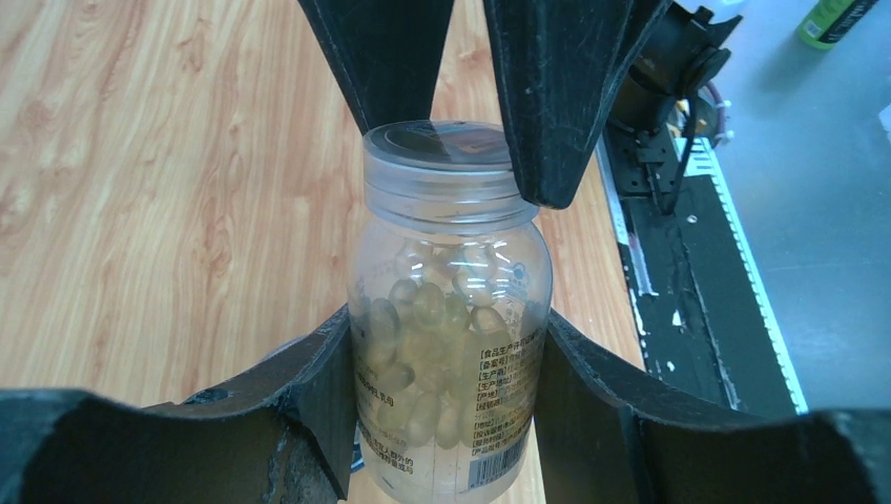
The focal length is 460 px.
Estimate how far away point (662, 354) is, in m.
0.386
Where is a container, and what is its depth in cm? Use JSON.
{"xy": [450, 275], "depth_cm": 9.2}
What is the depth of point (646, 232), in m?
0.436
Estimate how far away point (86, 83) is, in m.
0.467
